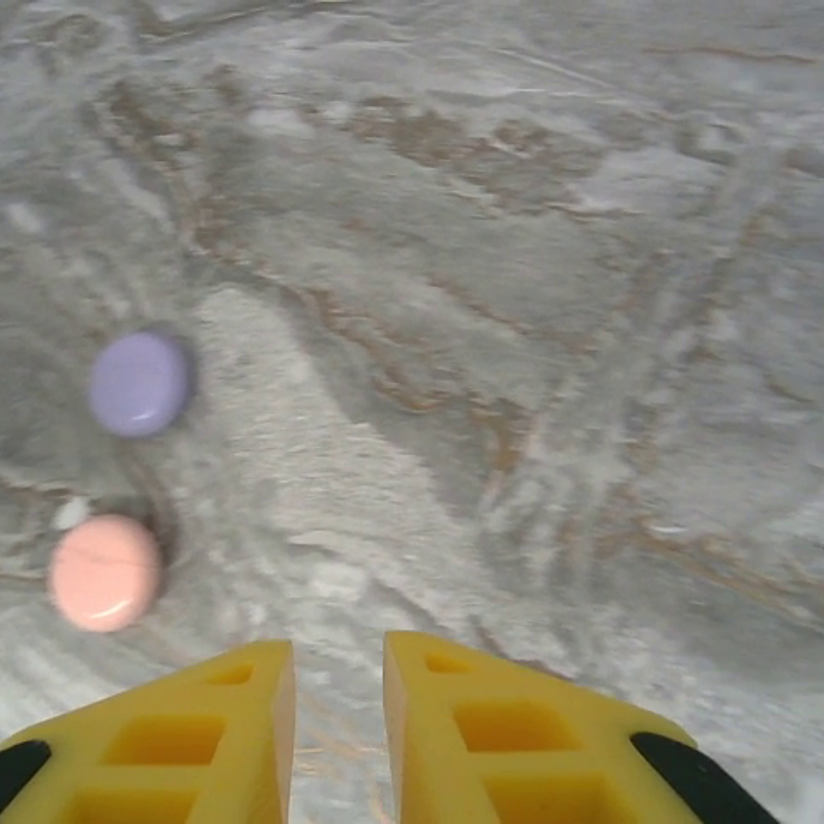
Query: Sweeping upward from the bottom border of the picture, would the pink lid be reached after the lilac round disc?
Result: no
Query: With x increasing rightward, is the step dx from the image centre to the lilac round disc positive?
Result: no
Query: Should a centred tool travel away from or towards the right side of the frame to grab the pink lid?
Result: away from
